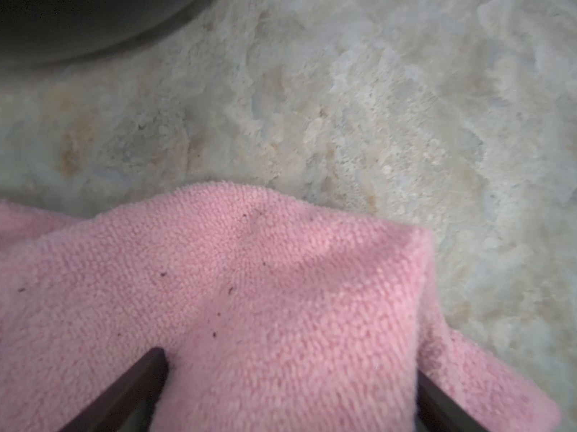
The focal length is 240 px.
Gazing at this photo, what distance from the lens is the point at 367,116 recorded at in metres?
0.14

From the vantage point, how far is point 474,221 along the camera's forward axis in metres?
0.14

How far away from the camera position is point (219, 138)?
0.408 ft

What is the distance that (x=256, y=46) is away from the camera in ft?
0.46

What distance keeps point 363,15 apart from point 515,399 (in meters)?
0.20

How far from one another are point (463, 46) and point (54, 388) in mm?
263

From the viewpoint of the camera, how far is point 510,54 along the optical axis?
167mm

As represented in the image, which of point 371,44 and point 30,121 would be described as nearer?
point 30,121

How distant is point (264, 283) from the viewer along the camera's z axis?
0.08 meters

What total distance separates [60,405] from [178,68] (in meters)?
0.15

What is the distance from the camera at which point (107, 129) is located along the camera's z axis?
11.8cm

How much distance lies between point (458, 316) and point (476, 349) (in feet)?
0.05

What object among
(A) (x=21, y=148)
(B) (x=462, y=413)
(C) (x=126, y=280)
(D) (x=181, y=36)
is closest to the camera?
(B) (x=462, y=413)

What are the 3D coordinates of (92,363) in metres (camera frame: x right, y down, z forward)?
(-0.071, 0.050, 0.082)

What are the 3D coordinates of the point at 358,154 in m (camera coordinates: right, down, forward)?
(0.038, -0.031, 0.134)

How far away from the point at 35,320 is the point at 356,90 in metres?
0.18

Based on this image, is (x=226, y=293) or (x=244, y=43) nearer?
(x=226, y=293)

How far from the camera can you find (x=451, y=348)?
3.97 inches

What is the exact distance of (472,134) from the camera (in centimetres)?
14.8

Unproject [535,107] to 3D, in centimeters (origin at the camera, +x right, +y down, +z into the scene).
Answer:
(15.1, -6.2, 15.9)

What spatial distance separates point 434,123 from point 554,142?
7.5 centimetres

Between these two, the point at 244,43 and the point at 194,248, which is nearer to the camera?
the point at 194,248

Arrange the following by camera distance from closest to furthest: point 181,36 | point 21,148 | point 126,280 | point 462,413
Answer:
point 462,413 → point 126,280 → point 21,148 → point 181,36
